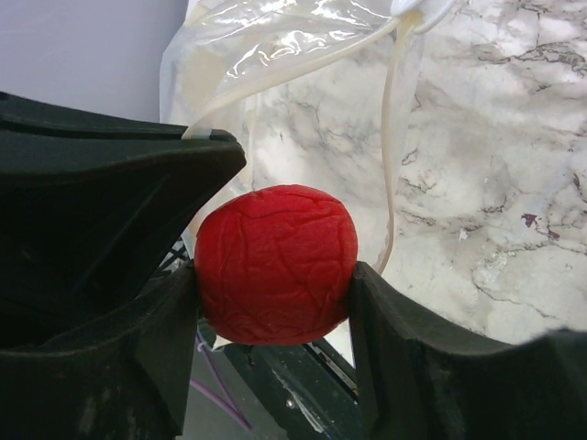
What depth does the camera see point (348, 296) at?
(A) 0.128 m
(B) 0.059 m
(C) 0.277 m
(A)

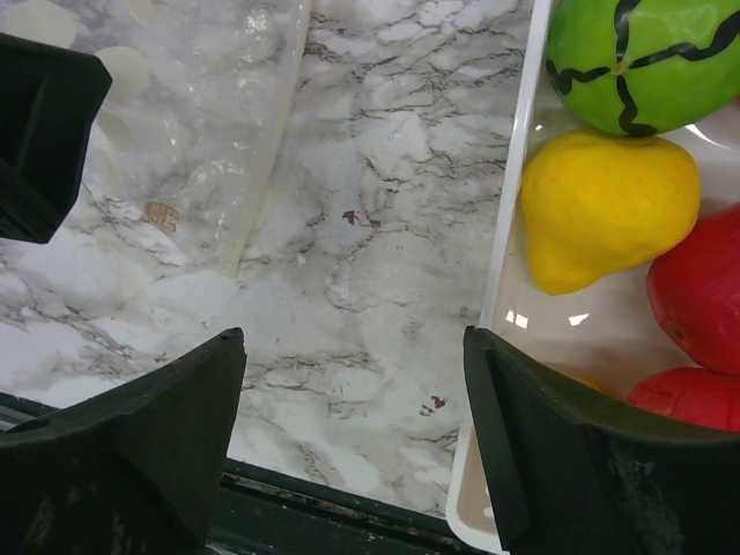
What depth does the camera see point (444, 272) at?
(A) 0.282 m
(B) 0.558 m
(A)

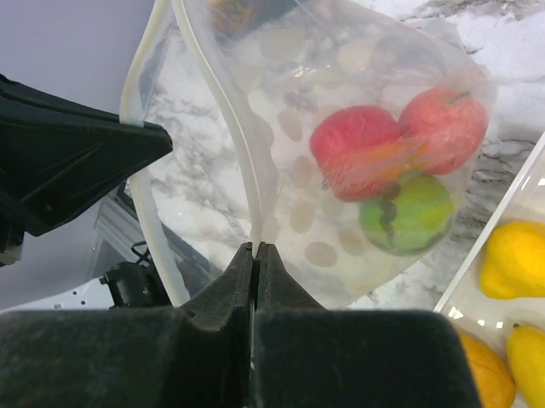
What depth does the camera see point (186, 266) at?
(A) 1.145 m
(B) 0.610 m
(B)

